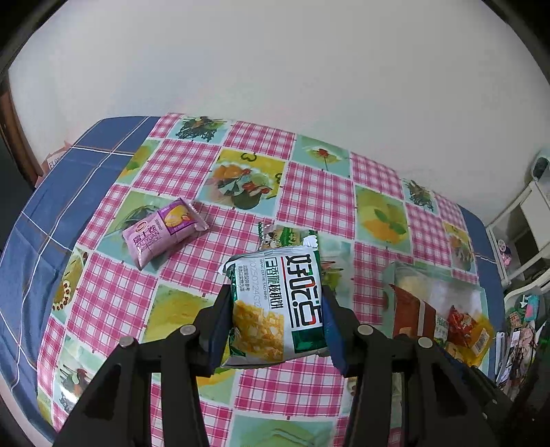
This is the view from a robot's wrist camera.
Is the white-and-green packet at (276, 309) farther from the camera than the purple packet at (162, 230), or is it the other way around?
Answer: purple packet
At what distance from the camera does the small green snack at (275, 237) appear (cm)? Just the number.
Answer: 26.0
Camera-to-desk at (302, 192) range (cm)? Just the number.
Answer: 32.6
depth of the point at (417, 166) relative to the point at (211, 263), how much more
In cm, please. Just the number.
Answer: 13.6
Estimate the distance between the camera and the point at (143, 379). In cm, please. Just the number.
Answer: 5.3
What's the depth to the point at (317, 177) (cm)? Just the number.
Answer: 34.8
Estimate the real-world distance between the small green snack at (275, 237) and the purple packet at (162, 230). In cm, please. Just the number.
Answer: 13.8
